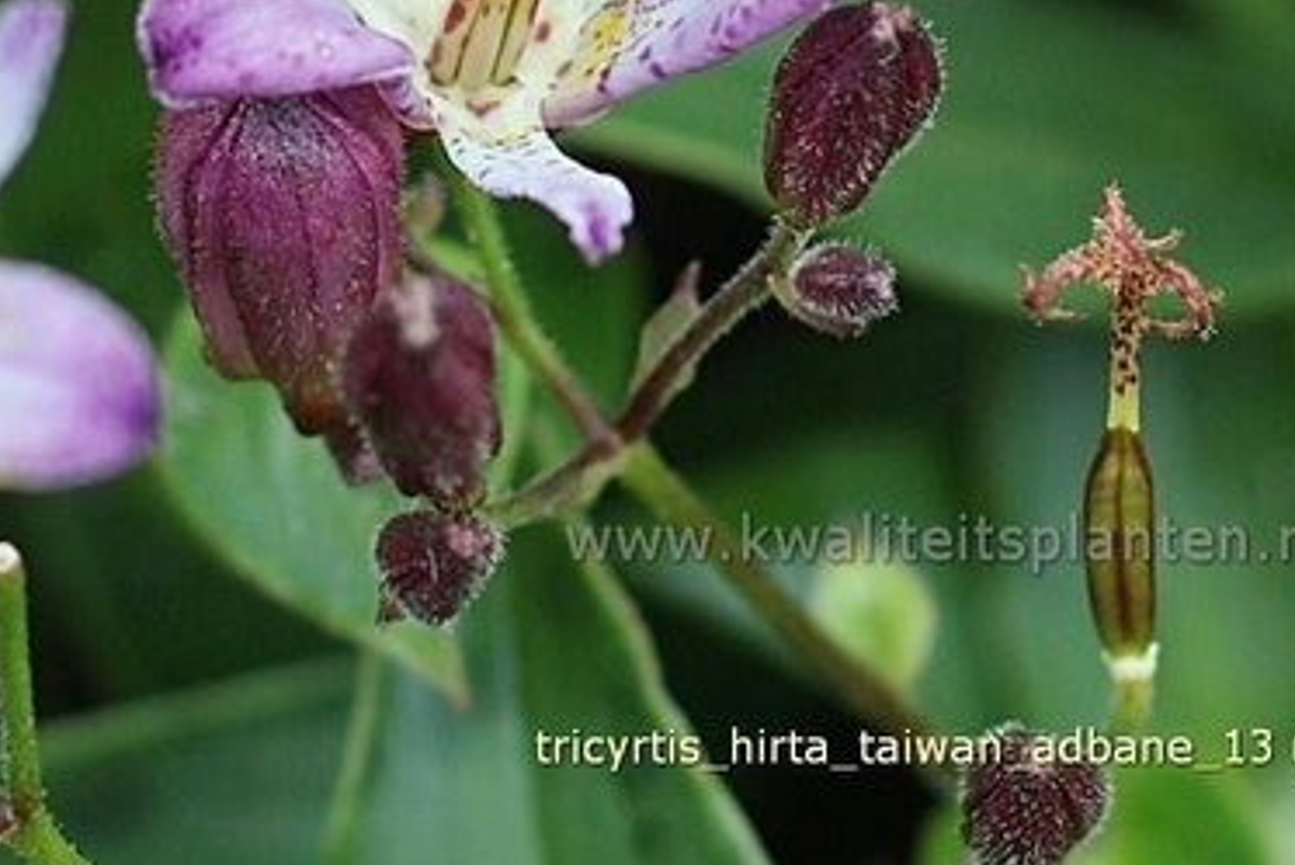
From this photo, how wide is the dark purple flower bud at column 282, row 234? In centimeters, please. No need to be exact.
1

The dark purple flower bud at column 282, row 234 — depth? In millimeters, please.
215

